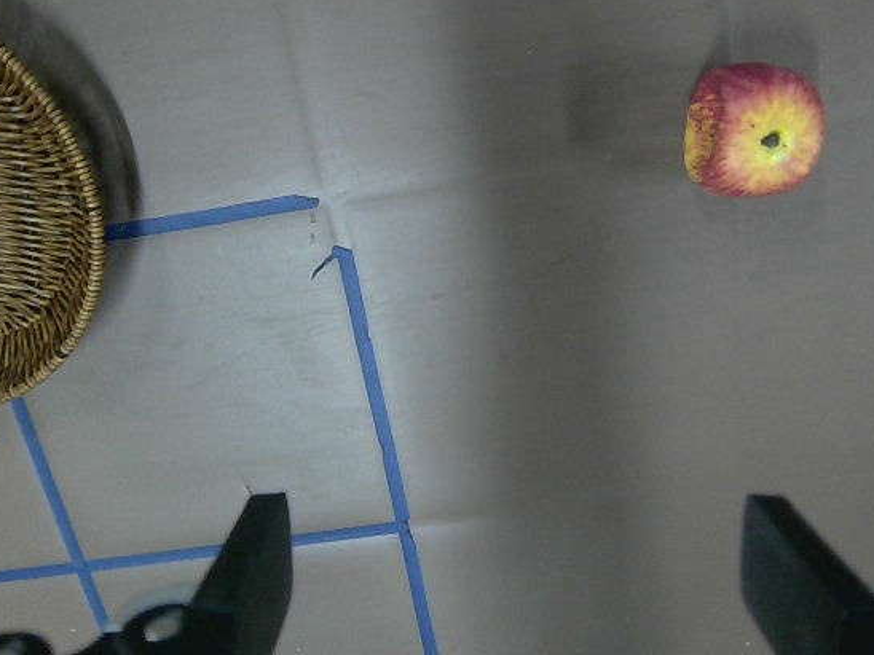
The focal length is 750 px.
the apple physical width:
69 millimetres
